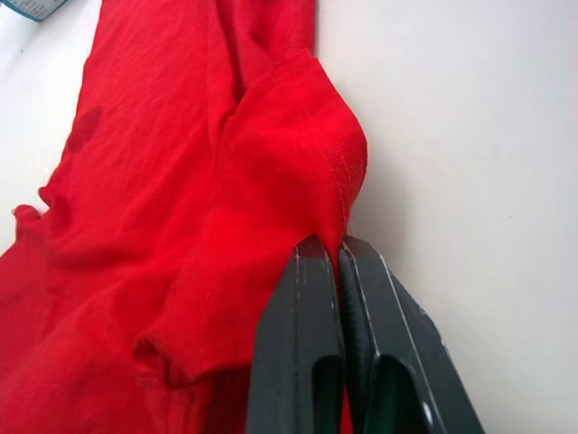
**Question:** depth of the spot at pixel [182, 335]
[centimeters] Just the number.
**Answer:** 10.0

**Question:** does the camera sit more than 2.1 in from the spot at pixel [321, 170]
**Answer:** yep

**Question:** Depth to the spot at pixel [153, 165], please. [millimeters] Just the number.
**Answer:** 198

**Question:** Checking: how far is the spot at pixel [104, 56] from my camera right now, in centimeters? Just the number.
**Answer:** 28.1

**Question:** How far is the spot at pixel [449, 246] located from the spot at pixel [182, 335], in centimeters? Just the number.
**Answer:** 8.9

